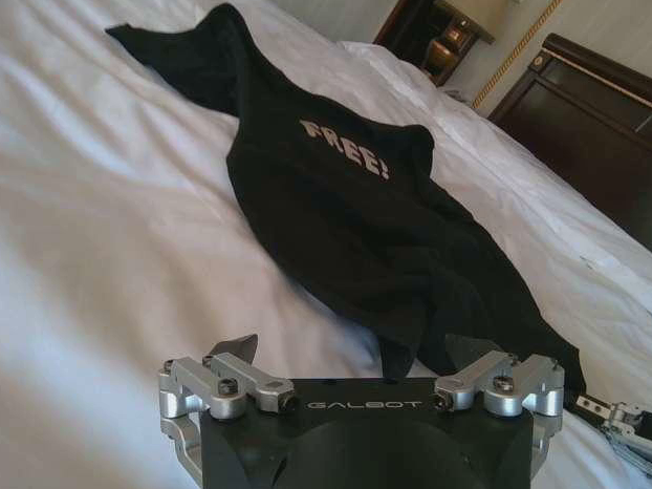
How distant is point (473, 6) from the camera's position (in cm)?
234.4

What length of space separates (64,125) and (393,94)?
119.1 centimetres

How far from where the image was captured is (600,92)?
192.8 cm

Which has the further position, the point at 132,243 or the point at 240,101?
the point at 240,101

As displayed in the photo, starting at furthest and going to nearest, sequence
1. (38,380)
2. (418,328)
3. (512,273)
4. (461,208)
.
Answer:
(461,208) > (512,273) > (418,328) > (38,380)

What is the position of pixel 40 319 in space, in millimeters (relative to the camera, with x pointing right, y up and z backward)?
(-129, -34, -186)

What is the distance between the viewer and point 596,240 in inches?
36.80

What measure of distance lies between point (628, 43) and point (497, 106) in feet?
2.108

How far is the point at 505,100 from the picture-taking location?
233.5 cm

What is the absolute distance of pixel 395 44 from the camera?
11.873ft

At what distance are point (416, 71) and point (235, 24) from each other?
150.5 cm

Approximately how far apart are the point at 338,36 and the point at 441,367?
376.6cm

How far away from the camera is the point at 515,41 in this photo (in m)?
2.441

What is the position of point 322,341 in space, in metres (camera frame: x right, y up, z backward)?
(-0.002, -0.063, -0.269)

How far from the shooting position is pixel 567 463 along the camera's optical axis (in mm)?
313

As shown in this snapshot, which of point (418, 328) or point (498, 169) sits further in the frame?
point (498, 169)

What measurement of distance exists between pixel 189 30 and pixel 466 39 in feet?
8.759

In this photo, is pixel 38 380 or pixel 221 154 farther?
pixel 221 154

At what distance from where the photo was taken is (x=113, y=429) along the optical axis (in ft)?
0.546

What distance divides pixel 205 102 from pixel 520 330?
442 mm

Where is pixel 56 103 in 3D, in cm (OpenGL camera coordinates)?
(-20.4, 10.7, -31.3)

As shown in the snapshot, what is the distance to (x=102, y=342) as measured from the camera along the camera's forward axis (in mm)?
192

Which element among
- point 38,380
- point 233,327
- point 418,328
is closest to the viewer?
point 38,380
